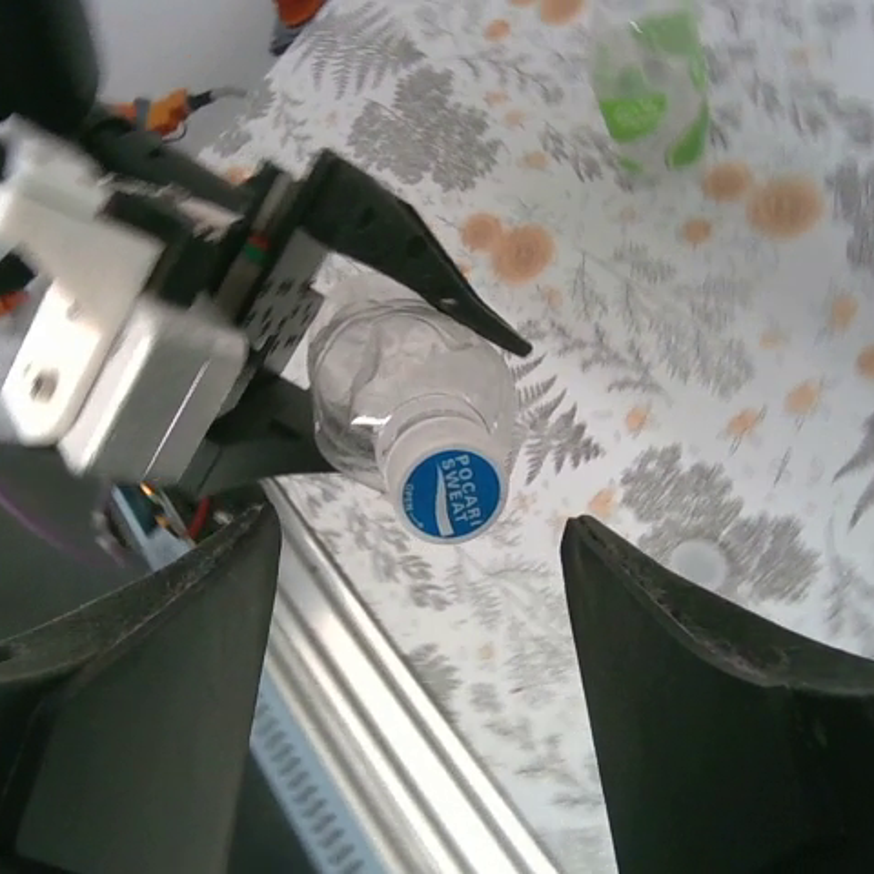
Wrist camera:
Once the picture is given a quarter turn to the left, is the blue printed cap at 452,492 positioned lower or higher than the green bottle at 652,82?
A. higher B. lower
B
In the camera view, does sliding the blue printed cap at 452,492 away from the green bottle at 652,82 mean moving it right or left?
A. left B. right
A
Suppose you skip the blue printed cap at 452,492 except when it is nearer the camera than the green bottle at 652,82. Do you skip the blue printed cap at 452,492?
A. no B. yes
A
Moving straight at a fixed speed, which of the blue printed cap at 452,492 or the green bottle at 652,82 would take the camera fewer seconds to touch?
A. the blue printed cap B. the green bottle
A
